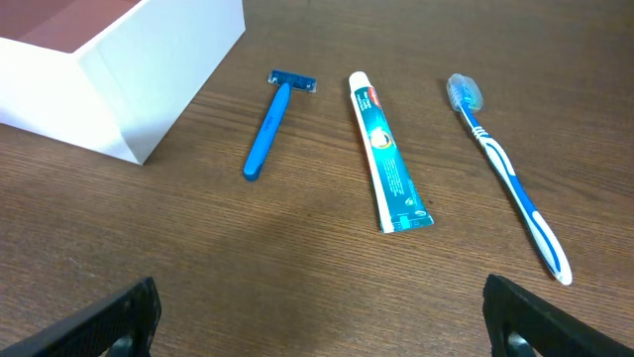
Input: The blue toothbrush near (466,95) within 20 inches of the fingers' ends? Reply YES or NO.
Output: YES.
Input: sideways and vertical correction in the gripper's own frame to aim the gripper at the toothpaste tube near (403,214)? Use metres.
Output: It's 0.060 metres to the right and 0.042 metres down in the gripper's frame.
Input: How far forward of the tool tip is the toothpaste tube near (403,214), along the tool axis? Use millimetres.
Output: 115 millimetres more.
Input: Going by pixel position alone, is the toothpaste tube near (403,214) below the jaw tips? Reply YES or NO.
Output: NO.
